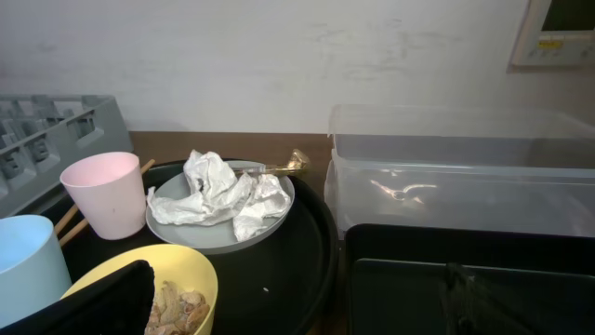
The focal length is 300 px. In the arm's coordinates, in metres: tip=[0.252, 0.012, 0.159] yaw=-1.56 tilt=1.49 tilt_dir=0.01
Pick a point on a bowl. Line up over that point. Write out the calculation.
Bowl: at (191, 265)
Where the gripper would land: below the picture
Error right in the picture ~ -0.094 m
Error up in the picture ~ 0.122 m
Picture right, in the arm's axes = (cos(yaw), sin(yaw)) = (cos(-1.56), sin(-1.56)) = (0.011, -1.000)
Picture up, in the arm's axes = (-sin(yaw), cos(yaw)) = (1.000, 0.011)
Move = error right * picture right + error up * picture up = -0.094 * (0.011, -1.000) + 0.122 * (1.000, 0.011) = (0.121, 0.095) m
Goal = tip + move = (0.252, 0.012) + (0.121, 0.095) = (0.373, 0.107) m
Distance to move = sqrt(0.121**2 + 0.095**2) = 0.154 m
Already lined up (within 0.02 m)? 0.154 >= 0.02, so no
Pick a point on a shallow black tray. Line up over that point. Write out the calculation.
Shallow black tray: at (400, 296)
Where the gripper would land: below the picture
Error right in the picture ~ 0.094 m
Error up in the picture ~ 0.121 m
Picture right, in the arm's axes = (cos(yaw), sin(yaw)) = (cos(-1.56), sin(-1.56)) = (0.011, -1.000)
Picture up, in the arm's axes = (-sin(yaw), cos(yaw)) = (1.000, 0.011)
Move = error right * picture right + error up * picture up = 0.094 * (0.011, -1.000) + 0.121 * (1.000, 0.011) = (0.122, -0.093) m
Goal = tip + move = (0.252, 0.012) + (0.122, -0.093) = (0.374, -0.081) m
Distance to move = sqrt(0.122**2 + (-0.093)**2) = 0.153 m
Already lined up (within 0.02 m)? 0.153 >= 0.02, so no
